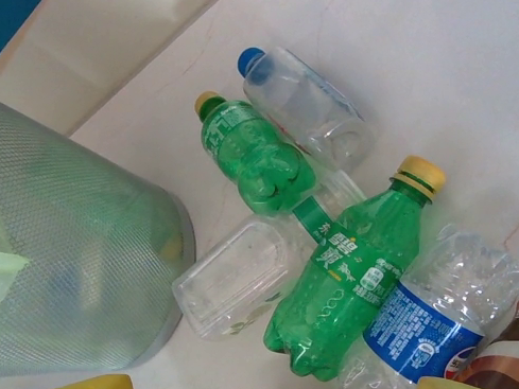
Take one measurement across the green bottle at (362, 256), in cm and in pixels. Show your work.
Real size ≈ 15.7 cm
Opposite edges: (290, 365), (426, 161)
Size in pixels = sqrt((426 - 290)^2 + (365 - 161)^2) = 245 px
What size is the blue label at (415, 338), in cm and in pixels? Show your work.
Real size ≈ 4.7 cm
Opposite edges: (379, 314), (452, 362)
Size in pixels = sqrt((452 - 379)^2 + (362 - 314)^2) = 87 px
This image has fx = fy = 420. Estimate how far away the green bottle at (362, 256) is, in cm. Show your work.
Depth = focal length * real size / size in pixels = 420 * 15.7 / 245 = 26.9 cm
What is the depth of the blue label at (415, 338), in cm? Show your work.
Depth = focal length * real size / size in pixels = 420 * 4.7 / 87 = 22.7 cm
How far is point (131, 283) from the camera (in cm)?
35.9
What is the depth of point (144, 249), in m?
0.369
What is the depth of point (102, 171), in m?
0.362
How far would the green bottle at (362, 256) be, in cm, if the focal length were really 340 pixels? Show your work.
Depth = focal length * real size / size in pixels = 340 * 15.7 / 245 = 21.8 cm
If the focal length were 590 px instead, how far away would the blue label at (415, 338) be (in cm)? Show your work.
Depth = focal length * real size / size in pixels = 590 * 4.7 / 87 = 31.9 cm
